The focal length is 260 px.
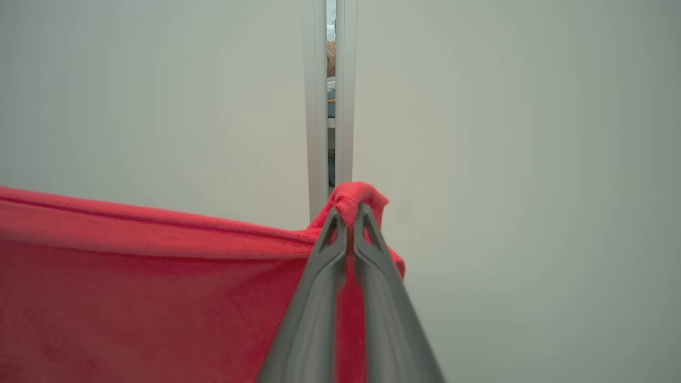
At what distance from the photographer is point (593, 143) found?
0.451 m

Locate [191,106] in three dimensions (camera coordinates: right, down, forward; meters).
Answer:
(-0.276, -0.156, 0.477)

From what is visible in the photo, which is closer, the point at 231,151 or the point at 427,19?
the point at 427,19

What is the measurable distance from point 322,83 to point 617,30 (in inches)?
19.72

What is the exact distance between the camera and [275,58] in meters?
0.451

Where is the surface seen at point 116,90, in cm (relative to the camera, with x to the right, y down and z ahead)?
(-42.4, -18.9, 47.7)

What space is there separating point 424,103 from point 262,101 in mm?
288

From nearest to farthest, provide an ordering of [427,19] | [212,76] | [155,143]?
[427,19]
[212,76]
[155,143]

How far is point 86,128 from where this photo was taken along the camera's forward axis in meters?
0.499

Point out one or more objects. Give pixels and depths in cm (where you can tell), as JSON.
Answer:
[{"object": "vertical metal strip", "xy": [317, 106], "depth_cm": 48.6}, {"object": "garment", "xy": [160, 286]}]

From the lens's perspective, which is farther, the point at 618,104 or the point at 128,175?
the point at 128,175

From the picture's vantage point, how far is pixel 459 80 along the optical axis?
1.457ft

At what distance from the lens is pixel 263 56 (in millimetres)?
451

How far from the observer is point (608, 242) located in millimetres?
499

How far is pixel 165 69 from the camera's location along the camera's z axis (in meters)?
0.463

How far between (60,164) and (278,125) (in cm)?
48.2

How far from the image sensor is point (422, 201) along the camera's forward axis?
501 mm

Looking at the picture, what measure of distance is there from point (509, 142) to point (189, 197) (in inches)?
24.38
